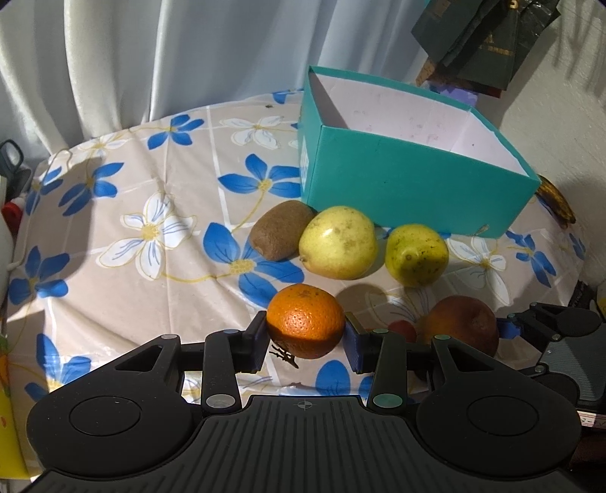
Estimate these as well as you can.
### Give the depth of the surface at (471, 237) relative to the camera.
12.7 inches

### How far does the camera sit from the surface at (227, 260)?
10.0 inches

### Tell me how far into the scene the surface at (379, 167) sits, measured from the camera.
9.5 inches

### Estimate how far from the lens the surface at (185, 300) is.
8.8 inches

